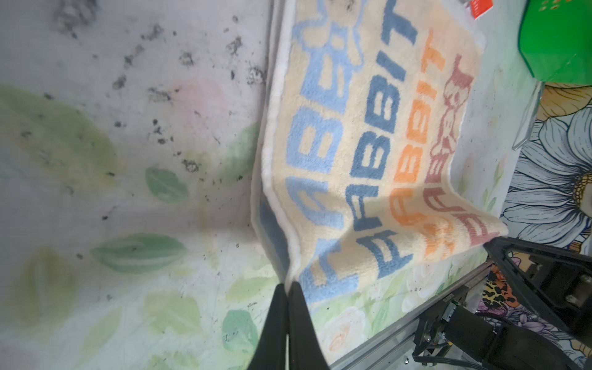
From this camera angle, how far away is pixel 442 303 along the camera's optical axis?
0.38 m

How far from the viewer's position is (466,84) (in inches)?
9.10

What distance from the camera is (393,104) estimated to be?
0.17 metres

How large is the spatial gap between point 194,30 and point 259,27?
0.03m

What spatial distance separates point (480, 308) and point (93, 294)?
86.6cm

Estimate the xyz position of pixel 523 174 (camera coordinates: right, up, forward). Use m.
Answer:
(0.603, 0.007, 0.533)

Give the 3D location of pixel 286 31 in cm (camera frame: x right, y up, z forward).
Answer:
(-0.1, 7.2, 11.0)

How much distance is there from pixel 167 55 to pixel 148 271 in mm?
97

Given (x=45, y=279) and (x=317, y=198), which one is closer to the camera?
(x=45, y=279)

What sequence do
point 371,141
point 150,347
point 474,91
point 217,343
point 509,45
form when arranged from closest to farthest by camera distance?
point 150,347, point 217,343, point 371,141, point 474,91, point 509,45

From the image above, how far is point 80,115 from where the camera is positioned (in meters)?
0.08

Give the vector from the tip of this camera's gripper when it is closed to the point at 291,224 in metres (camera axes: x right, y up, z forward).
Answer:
(0.002, 0.028, 0.018)

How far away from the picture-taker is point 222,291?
0.13 meters

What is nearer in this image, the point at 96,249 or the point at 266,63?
the point at 96,249

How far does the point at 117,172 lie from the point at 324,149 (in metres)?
0.11

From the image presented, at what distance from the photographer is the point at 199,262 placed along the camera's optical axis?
11.8 centimetres

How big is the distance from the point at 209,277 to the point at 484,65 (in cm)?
38.6

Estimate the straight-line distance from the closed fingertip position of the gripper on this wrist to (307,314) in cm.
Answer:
2.2

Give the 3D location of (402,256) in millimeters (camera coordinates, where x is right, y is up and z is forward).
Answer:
(83, -53, 152)

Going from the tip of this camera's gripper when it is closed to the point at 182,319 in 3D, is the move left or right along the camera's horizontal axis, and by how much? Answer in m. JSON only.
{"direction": "left", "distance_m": 0.060}

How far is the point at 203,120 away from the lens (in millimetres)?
104

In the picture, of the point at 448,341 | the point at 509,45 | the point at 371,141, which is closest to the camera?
the point at 371,141

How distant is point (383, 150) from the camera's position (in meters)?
0.17

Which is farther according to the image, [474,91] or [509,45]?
[509,45]

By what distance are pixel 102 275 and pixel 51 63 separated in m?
0.08

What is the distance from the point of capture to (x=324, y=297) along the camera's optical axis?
114 mm

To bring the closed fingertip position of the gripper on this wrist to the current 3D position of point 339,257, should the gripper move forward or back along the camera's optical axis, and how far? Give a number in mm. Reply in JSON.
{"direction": "forward", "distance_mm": 32}
